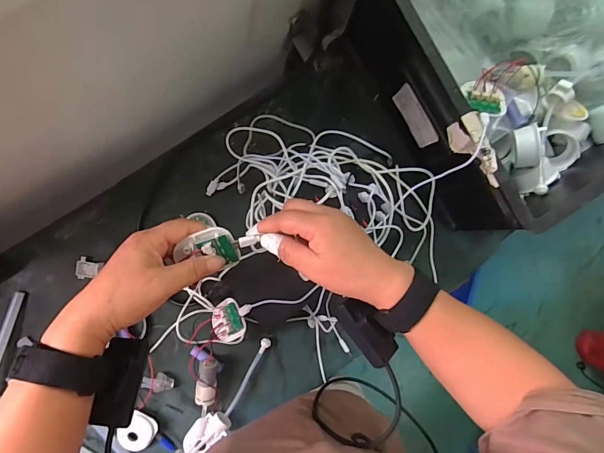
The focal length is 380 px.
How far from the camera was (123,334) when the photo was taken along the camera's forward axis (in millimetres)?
503

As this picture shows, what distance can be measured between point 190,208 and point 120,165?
0.490 ft

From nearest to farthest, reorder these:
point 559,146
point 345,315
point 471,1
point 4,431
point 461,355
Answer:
point 4,431, point 461,355, point 345,315, point 471,1, point 559,146

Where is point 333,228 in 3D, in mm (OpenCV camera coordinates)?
(26, 2, 317)

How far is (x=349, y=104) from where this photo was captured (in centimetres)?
56.4

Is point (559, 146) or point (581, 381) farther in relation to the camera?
point (581, 381)

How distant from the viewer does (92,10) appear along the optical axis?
0.31 meters

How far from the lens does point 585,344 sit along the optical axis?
128.7 centimetres

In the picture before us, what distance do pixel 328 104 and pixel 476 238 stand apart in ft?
0.97

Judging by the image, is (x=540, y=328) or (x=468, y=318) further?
(x=540, y=328)

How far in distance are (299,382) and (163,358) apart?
196mm

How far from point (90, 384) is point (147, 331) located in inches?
9.81

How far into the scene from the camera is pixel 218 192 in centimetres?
53.3

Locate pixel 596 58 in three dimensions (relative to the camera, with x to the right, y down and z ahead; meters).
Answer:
(0.396, -0.226, 0.504)

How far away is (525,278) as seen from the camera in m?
1.37

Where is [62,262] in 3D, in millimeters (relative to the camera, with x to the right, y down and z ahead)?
(-321, 48, 503)

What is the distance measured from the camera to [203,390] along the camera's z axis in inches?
19.95

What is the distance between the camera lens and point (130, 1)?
0.32 metres

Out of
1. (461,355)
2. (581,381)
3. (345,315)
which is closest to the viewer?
(461,355)

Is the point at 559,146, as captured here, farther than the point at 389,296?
Yes

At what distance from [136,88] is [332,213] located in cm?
32.0

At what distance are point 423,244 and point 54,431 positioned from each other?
0.44m

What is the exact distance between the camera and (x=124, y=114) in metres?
0.50
